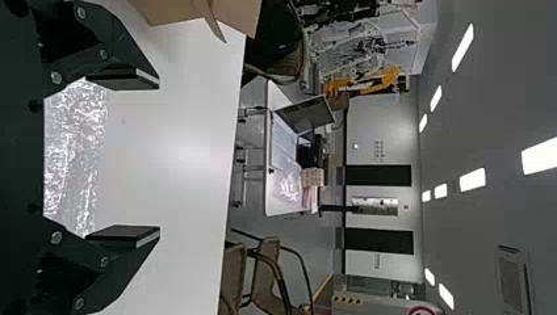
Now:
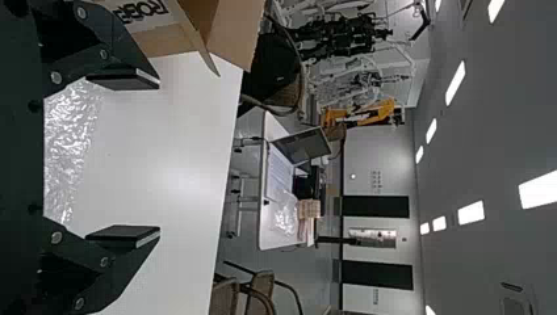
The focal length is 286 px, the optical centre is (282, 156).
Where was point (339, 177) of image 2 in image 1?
[342, 147]
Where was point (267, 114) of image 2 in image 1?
[270, 84]
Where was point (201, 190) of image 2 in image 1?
[210, 158]
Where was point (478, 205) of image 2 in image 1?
[480, 172]
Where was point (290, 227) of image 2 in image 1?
[295, 195]
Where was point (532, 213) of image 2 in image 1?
[532, 179]
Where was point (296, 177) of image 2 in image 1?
[299, 147]
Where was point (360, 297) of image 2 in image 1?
[362, 262]
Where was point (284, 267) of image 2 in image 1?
[290, 234]
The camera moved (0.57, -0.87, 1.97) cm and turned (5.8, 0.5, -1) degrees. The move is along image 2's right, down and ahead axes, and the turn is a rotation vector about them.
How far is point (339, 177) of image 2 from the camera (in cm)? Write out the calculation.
Same point in image 1: (342, 147)
Lens distortion: small
Corrected for the turn = (342, 147) rotated by (-5.8, -0.5, 1) degrees = (339, 177)
Shift in x = 339 - 339 = 0 px, too small to triangulate
Depth ~ 953.4 cm
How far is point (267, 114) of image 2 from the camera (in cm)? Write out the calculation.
Same point in image 1: (270, 84)
Lens distortion: small
Corrected for the turn = (270, 84) rotated by (-5.8, -0.5, 1) degrees = (269, 114)
Shift in x = 269 - 267 = 2 px, too small to triangulate
Depth ~ 127.4 cm
